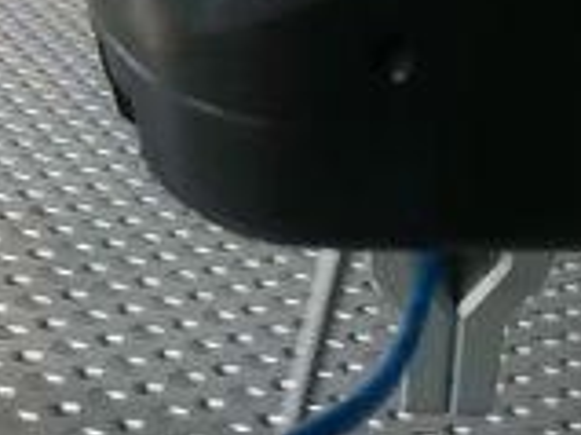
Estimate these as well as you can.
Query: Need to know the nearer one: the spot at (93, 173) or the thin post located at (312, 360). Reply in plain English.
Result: Of the spot at (93, 173) and the thin post located at (312, 360), nearest the camera position is the thin post located at (312, 360).
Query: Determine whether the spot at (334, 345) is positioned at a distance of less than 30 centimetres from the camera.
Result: no
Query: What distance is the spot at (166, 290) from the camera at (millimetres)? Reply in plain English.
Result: The camera sees the spot at (166, 290) at a depth of 403 millimetres.
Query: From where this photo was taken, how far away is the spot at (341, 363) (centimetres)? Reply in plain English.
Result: The spot at (341, 363) has a depth from the camera of 38.1 centimetres.
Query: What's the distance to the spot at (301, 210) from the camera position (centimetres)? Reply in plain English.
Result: The spot at (301, 210) sits 8.9 centimetres from the camera.
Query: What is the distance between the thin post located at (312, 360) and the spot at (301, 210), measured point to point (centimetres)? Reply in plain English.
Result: The vector from the thin post located at (312, 360) to the spot at (301, 210) has a length of 20.8 centimetres.
